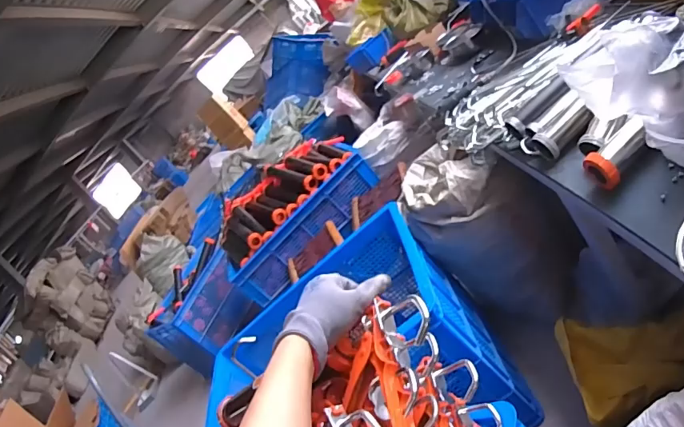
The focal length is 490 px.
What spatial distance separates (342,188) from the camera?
2.03 m

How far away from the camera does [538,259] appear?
4.008ft

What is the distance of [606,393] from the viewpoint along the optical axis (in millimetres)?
854

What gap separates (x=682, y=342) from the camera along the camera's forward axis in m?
0.81

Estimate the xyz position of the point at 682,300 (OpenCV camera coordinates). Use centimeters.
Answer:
(76.0, 18.3, 90.0)

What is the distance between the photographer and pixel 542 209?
1215mm

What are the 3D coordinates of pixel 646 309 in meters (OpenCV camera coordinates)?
(0.676, 0.207, 0.932)

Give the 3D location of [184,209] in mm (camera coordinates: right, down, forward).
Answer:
(-1284, -63, 3837)

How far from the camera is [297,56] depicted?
417.2 cm

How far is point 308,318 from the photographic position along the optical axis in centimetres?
47.1

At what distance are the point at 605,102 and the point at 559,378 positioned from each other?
0.83m

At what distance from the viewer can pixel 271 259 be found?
2.01m

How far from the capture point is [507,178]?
3.856ft
